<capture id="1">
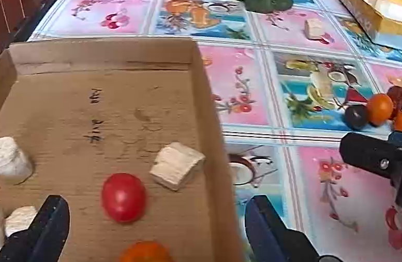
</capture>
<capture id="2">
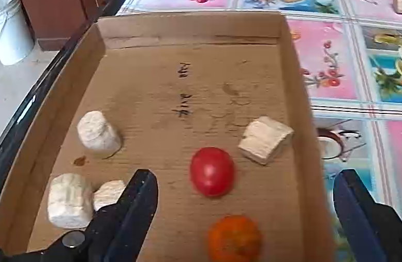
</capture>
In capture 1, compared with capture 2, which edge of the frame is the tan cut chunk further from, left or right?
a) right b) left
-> a
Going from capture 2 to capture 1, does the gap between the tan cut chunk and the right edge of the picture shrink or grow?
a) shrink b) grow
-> b
